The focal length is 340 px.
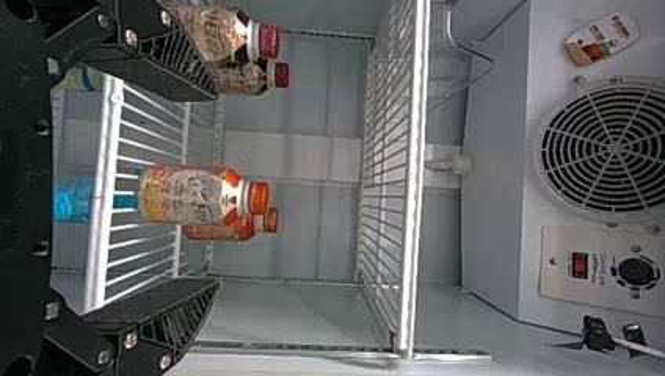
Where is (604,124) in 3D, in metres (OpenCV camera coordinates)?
(0.333, -0.078, 0.422)

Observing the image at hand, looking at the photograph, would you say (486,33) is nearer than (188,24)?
No

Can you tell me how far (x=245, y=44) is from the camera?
0.369 meters

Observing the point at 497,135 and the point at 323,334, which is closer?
the point at 323,334

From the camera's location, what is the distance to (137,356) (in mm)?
115

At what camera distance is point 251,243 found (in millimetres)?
644

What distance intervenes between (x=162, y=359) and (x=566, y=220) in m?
0.493

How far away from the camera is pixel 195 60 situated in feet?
0.527

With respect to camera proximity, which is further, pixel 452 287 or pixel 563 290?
pixel 452 287

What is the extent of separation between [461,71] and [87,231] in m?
0.792

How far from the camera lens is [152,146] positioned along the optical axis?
62.8 cm

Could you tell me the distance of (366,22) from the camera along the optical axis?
1.934 feet

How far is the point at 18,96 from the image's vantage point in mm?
77

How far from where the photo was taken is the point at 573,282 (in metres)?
0.437

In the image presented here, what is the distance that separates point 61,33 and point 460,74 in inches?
26.62

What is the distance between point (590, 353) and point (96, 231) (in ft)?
1.732

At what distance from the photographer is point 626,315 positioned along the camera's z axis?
1.364 ft

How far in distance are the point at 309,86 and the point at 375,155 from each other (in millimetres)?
197

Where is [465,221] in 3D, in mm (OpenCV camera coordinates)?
(238, 66, 637)

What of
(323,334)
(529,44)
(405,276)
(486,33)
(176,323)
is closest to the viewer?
(176,323)

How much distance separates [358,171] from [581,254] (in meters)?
0.368

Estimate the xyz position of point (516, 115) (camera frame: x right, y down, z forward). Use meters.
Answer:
(0.264, -0.105, 0.500)

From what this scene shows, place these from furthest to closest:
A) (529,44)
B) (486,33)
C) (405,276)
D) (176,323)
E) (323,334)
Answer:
(486,33), (529,44), (323,334), (405,276), (176,323)
